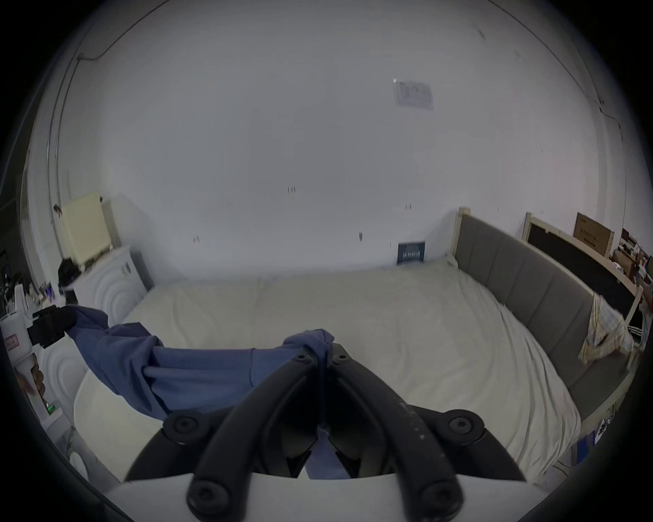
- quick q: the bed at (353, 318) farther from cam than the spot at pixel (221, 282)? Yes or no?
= No
